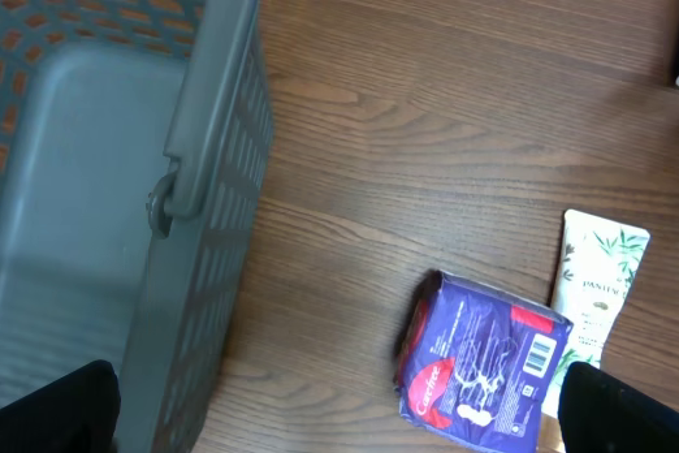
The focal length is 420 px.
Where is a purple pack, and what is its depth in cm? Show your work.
Position in the image: (488, 337)
Endpoints: (456, 440), (501, 292)
Apparent size = √((501 − 456)² + (440 − 292)²) = 155 px
Actual size ≈ 12.8 cm
Depth = focal length × actual size / apparent size = 420 × 12.8 / 155 = 34.7 cm
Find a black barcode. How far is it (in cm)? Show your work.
Position in the image: (543, 346)
Endpoints: (532, 374), (546, 338)
Apparent size = √((546 − 532)² + (374 − 338)²) = 39 px
Actual size ≈ 3.2 cm
Depth = focal length × actual size / apparent size = 420 × 3.2 / 39 = 34.5 cm
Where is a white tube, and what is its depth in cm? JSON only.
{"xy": [604, 245], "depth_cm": 38.3}
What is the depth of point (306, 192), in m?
0.417
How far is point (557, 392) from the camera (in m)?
0.086
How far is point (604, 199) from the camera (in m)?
0.404
